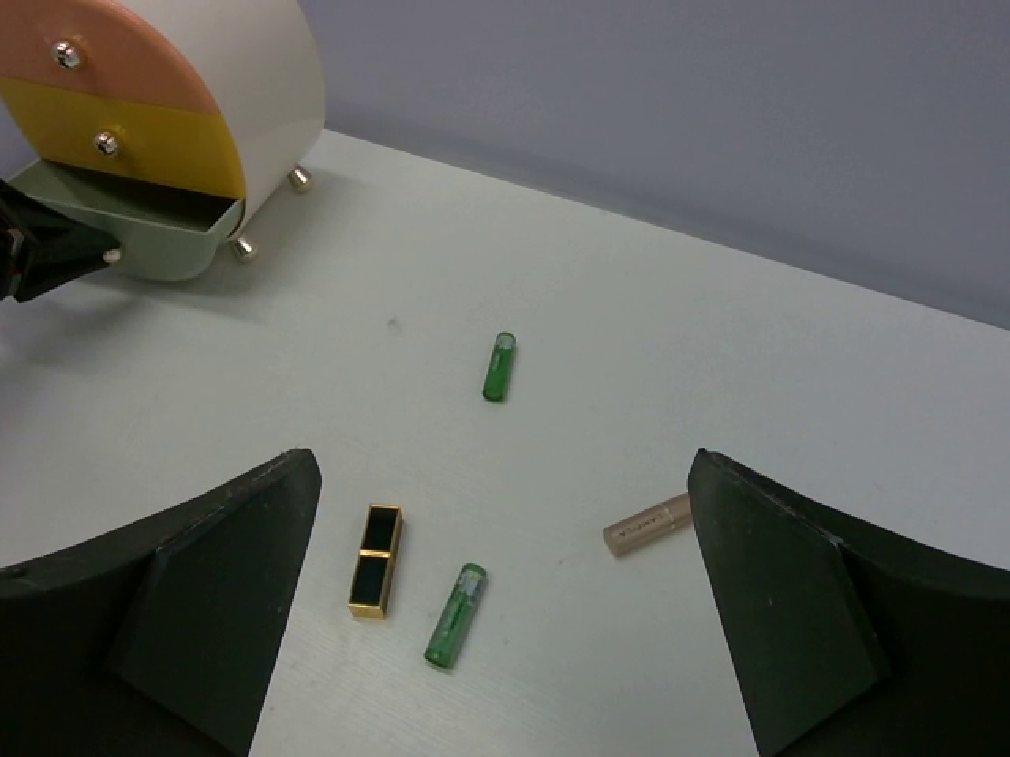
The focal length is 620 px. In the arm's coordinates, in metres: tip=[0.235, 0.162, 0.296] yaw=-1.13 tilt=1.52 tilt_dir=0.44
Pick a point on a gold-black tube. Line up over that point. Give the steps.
Gold-black tube: at (376, 560)
Spot straight below the gripper: (492, 709)
Error right in the image ≈ -0.081 m
Error up in the image ≈ 0.087 m
Image right, in the arm's axes = (cos(yaw), sin(yaw)) = (cos(-1.13), sin(-1.13)) = (0.427, -0.904)
Image up, in the arm's axes = (-sin(yaw), cos(yaw)) = (0.904, 0.427)
Move = error right × image right + error up × image up = -0.081 × (0.427, -0.904) + 0.087 × (0.904, 0.427) = (0.044, 0.110) m
Goal = tip + move = (0.235, 0.162) + (0.044, 0.110) = (0.279, 0.272) m
Length of the move = √(0.044² + 0.110²) = 0.118 m
Lined up before moving (within 0.02 m)? 0.118 ≥ 0.02, so no
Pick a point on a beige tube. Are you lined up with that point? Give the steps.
Beige tube: at (649, 524)
Spot straight below the gripper: (492, 709)
Error right in the image ≈ 0.110 m
Error up in the image ≈ 0.119 m
Image right, in the arm's axes = (cos(yaw), sin(yaw)) = (cos(-1.13), sin(-1.13)) = (0.427, -0.904)
Image up, in the arm's axes = (-sin(yaw), cos(yaw)) = (0.904, 0.427)
Move = error right × image right + error up × image up = 0.110 × (0.427, -0.904) + 0.119 × (0.904, 0.427) = (0.155, -0.049) m
Goal = tip + move = (0.235, 0.162) + (0.155, -0.049) = (0.390, 0.113) m
Length of the move = √(0.155² + (-0.049)²) = 0.163 m
Lined up (within 0.02 m)? 0.163 ≥ 0.02, so no
